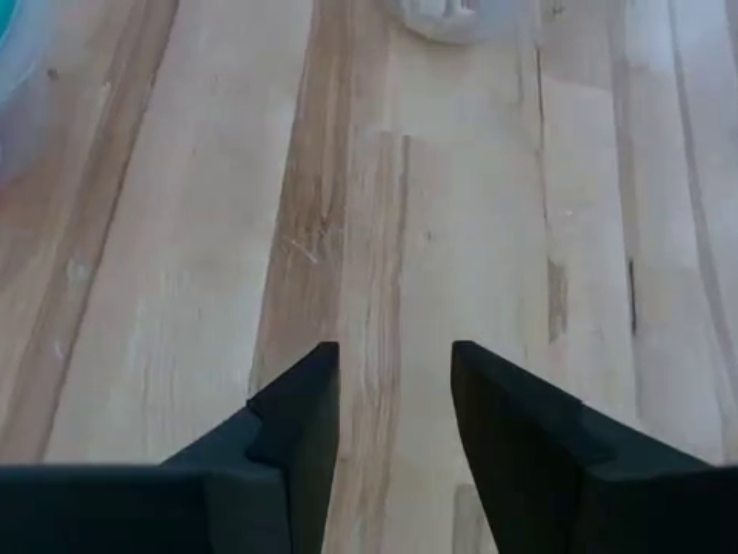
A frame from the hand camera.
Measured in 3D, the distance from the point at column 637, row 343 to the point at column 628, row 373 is 0.7 in.
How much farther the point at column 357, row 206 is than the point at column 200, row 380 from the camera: 1.6 in.
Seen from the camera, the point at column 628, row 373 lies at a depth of 9.5 in.
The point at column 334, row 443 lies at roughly 3.7 in from the camera.
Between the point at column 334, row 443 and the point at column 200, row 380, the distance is 5.0 in.
